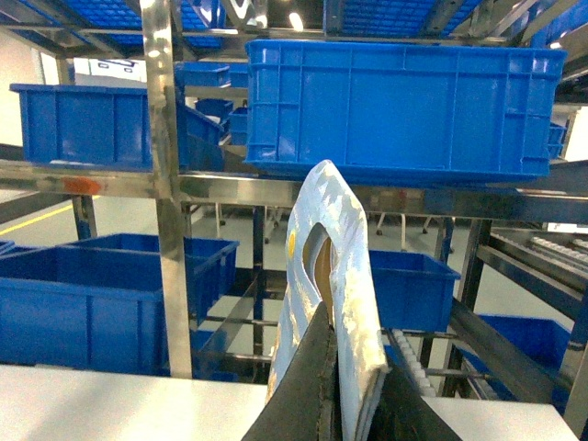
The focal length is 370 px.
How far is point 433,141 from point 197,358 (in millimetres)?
517

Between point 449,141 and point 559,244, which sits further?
point 559,244

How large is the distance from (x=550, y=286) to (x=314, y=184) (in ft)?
2.944

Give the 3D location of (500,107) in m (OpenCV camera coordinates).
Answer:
(0.259, -0.158, 0.477)

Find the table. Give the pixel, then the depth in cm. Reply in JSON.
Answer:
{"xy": [110, 404], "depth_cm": 56.7}

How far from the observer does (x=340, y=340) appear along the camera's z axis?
0.078 meters

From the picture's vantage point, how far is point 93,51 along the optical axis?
119.2cm

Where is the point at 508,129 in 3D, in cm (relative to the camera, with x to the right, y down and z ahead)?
(27.2, -13.1, 48.1)

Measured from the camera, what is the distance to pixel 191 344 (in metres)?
0.611

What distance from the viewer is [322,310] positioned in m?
0.087

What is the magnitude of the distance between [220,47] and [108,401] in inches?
39.88

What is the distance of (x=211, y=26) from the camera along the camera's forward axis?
39.54 inches

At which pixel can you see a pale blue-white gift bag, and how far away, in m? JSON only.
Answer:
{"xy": [339, 239], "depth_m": 0.100}

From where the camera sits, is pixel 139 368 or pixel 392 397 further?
pixel 139 368

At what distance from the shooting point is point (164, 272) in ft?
1.861

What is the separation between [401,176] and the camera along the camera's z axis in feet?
1.669

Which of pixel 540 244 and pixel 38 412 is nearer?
pixel 38 412

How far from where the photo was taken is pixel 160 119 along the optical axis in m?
0.498

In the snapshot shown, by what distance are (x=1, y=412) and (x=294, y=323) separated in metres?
0.655
